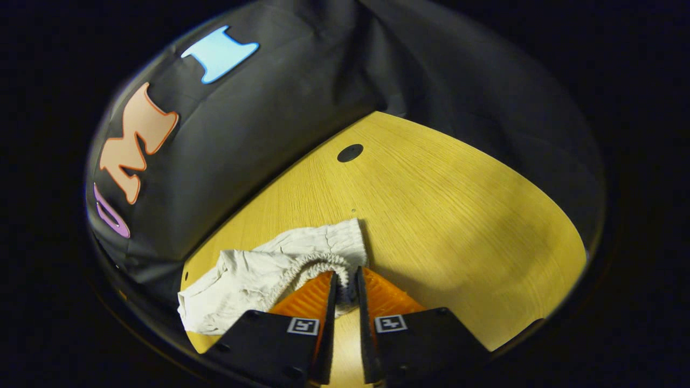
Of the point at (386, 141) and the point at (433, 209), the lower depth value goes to the point at (433, 209).
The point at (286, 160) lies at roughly 415 mm from the camera.
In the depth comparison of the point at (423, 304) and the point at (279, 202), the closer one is the point at (423, 304).
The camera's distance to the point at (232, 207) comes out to 449 mm.
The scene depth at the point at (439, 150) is 204 mm.
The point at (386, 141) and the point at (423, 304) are 270 mm apart.
